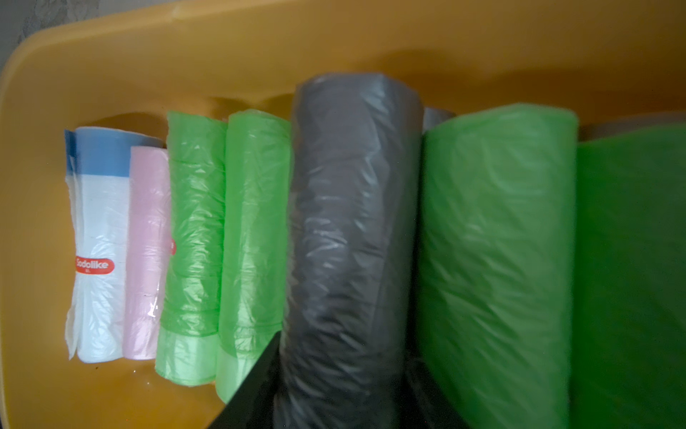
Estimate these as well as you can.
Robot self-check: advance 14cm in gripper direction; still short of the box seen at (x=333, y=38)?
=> Nope.
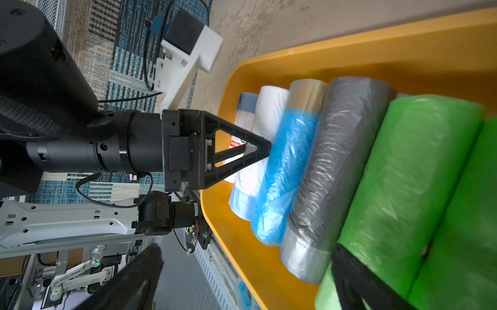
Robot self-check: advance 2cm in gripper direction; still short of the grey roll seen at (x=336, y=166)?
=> Yep.
